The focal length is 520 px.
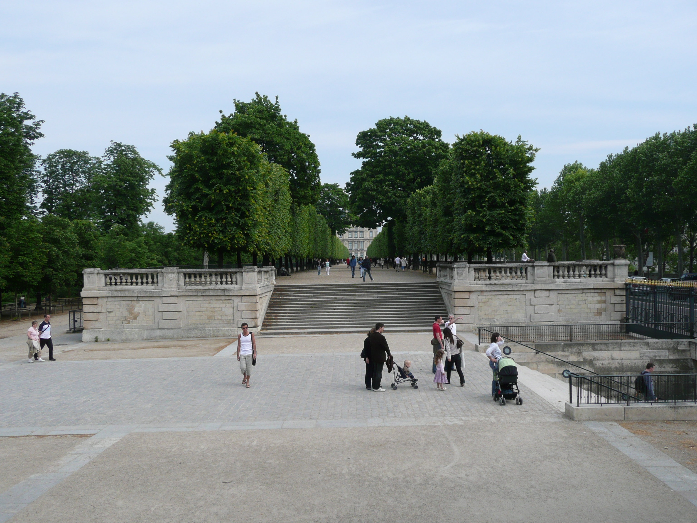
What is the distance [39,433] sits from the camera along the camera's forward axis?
10.1 meters

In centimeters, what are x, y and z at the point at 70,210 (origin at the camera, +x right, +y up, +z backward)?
(-3079, 559, -5725)

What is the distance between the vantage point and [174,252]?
2255 inches

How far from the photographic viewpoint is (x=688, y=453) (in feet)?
28.3

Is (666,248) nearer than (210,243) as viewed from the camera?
No

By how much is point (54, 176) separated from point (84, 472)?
198ft

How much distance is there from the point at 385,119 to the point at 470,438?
1908 inches

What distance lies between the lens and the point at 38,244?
117 ft

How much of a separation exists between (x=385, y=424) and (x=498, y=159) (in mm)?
21884

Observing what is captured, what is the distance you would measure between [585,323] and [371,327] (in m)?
9.72

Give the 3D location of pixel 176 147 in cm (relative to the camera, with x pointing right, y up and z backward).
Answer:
(-909, 605, -2738)

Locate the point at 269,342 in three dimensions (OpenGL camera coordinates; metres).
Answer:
(-3.26, -3.34, -21.28)

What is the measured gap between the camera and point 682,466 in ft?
26.4

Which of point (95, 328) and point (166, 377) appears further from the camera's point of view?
point (95, 328)

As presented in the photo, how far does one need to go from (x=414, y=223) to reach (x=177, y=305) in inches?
1104

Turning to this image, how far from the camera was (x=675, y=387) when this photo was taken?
504 inches

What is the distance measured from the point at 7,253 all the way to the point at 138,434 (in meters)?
27.7

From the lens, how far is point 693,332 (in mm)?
19969

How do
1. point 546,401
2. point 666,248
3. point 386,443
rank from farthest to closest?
point 666,248
point 546,401
point 386,443

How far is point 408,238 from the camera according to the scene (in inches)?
2034

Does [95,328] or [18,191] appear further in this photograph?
[18,191]

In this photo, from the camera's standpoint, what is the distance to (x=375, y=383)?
42.0 ft

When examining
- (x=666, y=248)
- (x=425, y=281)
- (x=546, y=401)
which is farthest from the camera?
(x=666, y=248)
